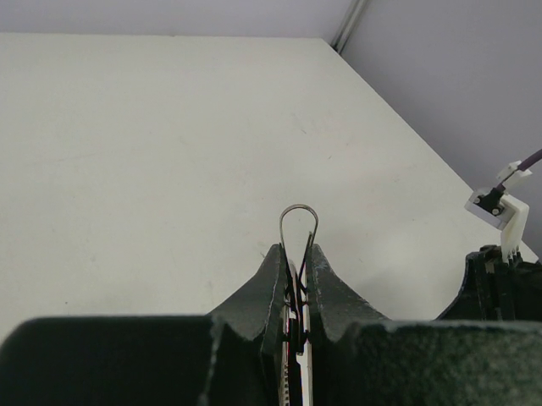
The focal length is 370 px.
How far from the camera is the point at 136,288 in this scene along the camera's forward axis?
384mm

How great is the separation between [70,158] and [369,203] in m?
0.42

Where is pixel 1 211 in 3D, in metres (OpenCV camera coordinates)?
(-0.270, 0.009, 0.391)

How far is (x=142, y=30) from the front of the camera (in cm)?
64.8

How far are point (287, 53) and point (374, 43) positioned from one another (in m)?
0.22

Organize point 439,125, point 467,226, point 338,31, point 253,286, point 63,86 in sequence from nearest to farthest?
point 253,286
point 63,86
point 467,226
point 439,125
point 338,31

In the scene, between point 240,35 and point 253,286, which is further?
point 240,35

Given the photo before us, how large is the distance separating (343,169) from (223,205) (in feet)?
0.76

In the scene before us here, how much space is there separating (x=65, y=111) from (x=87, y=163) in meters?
0.10

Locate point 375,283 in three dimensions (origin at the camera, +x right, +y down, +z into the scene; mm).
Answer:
(142, 109, 484)

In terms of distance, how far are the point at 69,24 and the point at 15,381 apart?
2.230 feet

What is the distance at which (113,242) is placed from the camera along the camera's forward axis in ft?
1.34

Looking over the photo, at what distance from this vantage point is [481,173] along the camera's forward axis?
0.74 meters

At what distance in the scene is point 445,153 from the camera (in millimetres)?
786

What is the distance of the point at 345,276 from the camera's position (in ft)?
1.56

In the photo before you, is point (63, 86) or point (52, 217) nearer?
point (52, 217)

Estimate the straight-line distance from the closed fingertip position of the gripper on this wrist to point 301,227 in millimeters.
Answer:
357

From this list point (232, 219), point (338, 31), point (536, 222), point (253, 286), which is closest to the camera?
point (253, 286)

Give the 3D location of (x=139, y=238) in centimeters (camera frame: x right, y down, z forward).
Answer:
(-14.4, 3.9, 42.0)

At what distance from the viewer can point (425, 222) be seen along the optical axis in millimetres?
601

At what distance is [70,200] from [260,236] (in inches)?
8.58

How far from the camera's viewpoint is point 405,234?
563mm

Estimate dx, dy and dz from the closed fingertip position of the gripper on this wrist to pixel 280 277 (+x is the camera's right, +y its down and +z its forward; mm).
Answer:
(-9, 1, -46)

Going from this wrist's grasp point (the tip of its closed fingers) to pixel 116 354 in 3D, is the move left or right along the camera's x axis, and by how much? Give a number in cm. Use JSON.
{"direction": "left", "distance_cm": 2.5}

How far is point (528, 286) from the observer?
11.56 inches

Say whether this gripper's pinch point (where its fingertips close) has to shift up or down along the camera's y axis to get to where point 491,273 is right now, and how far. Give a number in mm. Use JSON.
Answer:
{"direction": "down", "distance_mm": 44}

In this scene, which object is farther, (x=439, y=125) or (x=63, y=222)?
(x=439, y=125)
